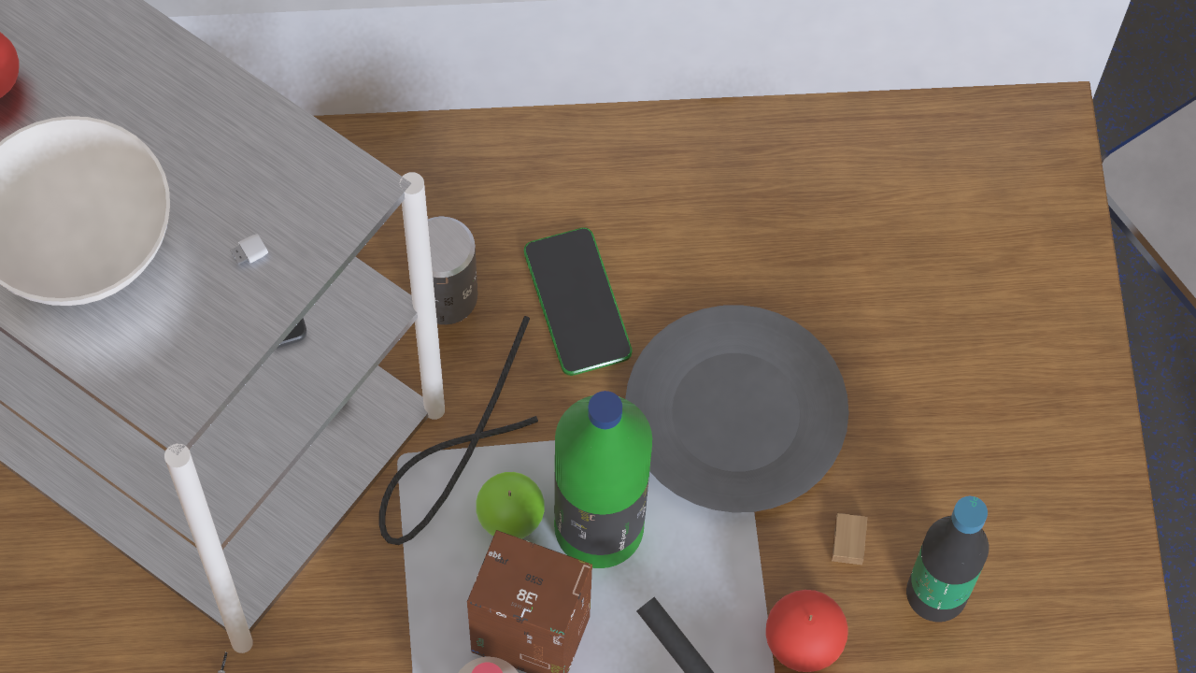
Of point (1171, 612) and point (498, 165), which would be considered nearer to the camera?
point (498, 165)

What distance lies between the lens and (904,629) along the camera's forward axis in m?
2.64

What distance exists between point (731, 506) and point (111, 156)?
75.3 cm

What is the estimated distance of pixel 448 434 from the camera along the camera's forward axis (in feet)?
8.89

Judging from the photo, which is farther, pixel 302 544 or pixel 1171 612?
pixel 1171 612

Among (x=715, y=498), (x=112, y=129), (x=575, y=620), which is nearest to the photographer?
(x=112, y=129)

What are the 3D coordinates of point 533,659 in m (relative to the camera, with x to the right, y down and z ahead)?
(-0.061, 0.303, 2.564)

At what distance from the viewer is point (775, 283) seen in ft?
9.13

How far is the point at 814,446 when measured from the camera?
8.854ft

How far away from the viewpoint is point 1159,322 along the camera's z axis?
3.74 m

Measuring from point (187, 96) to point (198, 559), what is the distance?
54.7 centimetres

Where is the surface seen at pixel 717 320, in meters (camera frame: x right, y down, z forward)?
(0.120, -0.016, 2.748)

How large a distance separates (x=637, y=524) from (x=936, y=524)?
0.933 ft

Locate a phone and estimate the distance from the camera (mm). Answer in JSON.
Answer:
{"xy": [577, 301], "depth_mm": 2761}

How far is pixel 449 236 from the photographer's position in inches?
104.78

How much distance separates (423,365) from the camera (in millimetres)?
2592

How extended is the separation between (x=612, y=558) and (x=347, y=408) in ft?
1.01

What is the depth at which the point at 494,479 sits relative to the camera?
8.647 feet

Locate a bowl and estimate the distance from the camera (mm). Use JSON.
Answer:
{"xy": [78, 209], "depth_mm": 2241}
